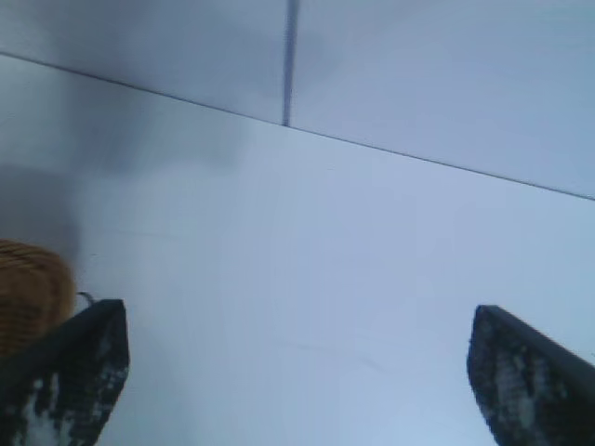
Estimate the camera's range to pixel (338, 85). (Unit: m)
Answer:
0.340 m
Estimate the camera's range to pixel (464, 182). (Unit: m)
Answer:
0.378 m
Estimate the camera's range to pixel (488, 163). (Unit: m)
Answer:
0.382 m
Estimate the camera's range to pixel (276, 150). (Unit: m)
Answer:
0.380 m
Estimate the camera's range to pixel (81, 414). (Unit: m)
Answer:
0.098 m
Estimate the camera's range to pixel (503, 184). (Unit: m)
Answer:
0.378 m
